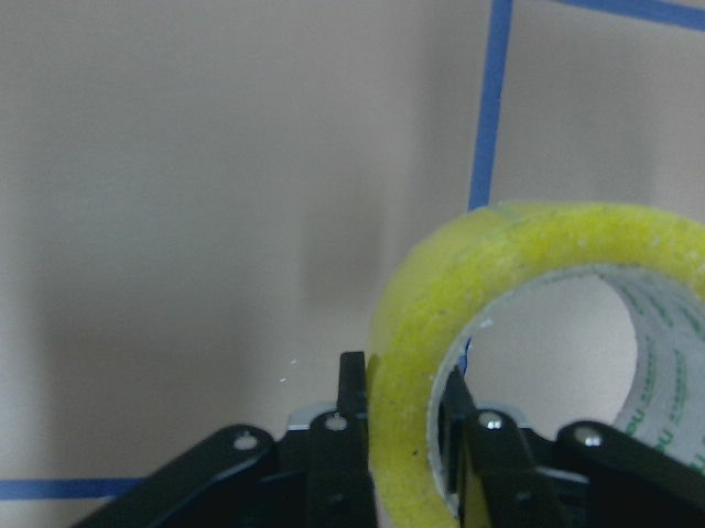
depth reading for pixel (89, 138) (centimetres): 20.4
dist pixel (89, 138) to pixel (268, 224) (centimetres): 7.7
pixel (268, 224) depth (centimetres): 22.2
